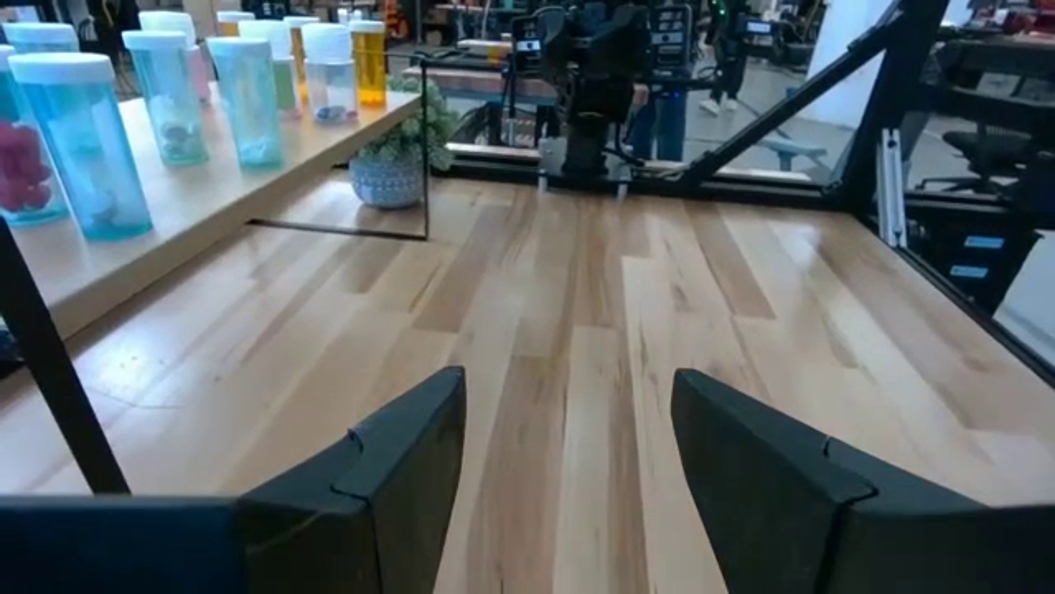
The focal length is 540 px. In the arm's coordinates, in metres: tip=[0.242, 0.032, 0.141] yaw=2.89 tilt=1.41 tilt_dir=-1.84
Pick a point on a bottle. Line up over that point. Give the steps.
Bottle: pixel (63, 81)
Going straight down, the gripper lands: below the image
Offset right in the image ~ -0.166 m
Offset up in the image ~ 0.101 m
Image right, in the arm's axes = (cos(yaw), sin(yaw)) = (cos(2.89), sin(2.89)) = (-0.969, 0.249)
Image up, in the arm's axes = (-sin(yaw), cos(yaw)) = (-0.249, -0.969)
Move = offset right * image right + offset up * image up = -0.166 * (-0.969, 0.249) + 0.101 * (-0.249, -0.969) = (0.136, -0.139) m
Target = tip + move = (0.242, 0.032) + (0.136, -0.139) = (0.378, -0.107) m
Length of the move = sqrt(0.136**2 + (-0.139)**2) = 0.194 m
Lined up before the move (within 0.02 m)? 0.194 >= 0.02, so no
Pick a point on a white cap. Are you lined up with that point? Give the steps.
White cap: pixel (327, 40)
Going straight down, the gripper lands: below the image
Offset right in the image ~ -0.151 m
Offset up in the image ~ 0.312 m
Image right, in the arm's axes = (cos(yaw), sin(yaw)) = (cos(2.89), sin(2.89)) = (-0.969, 0.249)
Image up, in the arm's axes = (-sin(yaw), cos(yaw)) = (-0.249, -0.969)
Move = offset right * image right + offset up * image up = -0.151 * (-0.969, 0.249) + 0.312 * (-0.249, -0.969) = (0.069, -0.340) m
Target = tip + move = (0.242, 0.032) + (0.069, -0.340) = (0.311, -0.308) m
Length of the move = sqrt(0.069**2 + (-0.340)**2) = 0.347 m
Lined up (within 0.02 m)? 0.347 >= 0.02, so no
